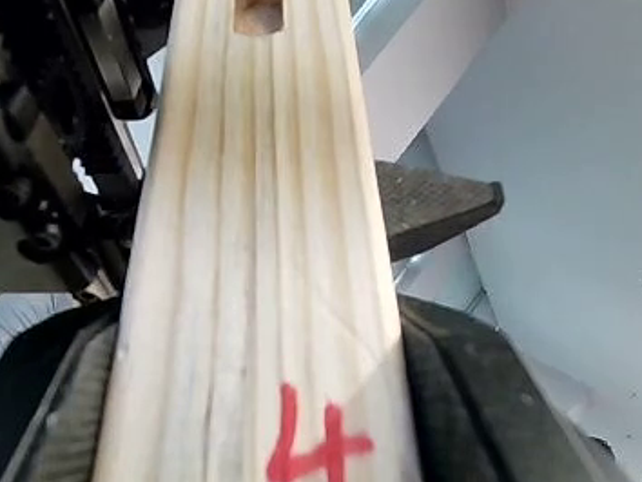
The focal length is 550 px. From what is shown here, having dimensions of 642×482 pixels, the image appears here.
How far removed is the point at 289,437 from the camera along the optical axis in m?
0.07

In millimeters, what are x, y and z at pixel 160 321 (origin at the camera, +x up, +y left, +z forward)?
(-11, 22, 74)

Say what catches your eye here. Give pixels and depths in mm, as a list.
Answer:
- loose leg [252, 220]: 86 mm

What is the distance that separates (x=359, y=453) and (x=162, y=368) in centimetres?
2.7

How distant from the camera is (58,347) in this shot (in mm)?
69

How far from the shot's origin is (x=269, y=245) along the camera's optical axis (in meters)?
0.08

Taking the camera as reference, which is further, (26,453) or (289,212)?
(289,212)

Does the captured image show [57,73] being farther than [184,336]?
Yes

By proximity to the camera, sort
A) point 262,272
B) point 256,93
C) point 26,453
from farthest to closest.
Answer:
1. point 256,93
2. point 262,272
3. point 26,453

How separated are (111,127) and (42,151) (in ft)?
0.10

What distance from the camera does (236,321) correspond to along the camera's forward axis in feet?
0.25

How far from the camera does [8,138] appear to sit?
89mm

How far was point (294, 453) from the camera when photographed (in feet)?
0.21

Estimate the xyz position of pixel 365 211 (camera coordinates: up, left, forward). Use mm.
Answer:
(5, -7, 90)

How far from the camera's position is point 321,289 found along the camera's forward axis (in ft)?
0.26

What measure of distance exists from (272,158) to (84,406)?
51 mm

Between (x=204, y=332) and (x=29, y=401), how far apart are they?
0.076ft

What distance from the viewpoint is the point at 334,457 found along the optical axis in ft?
0.21
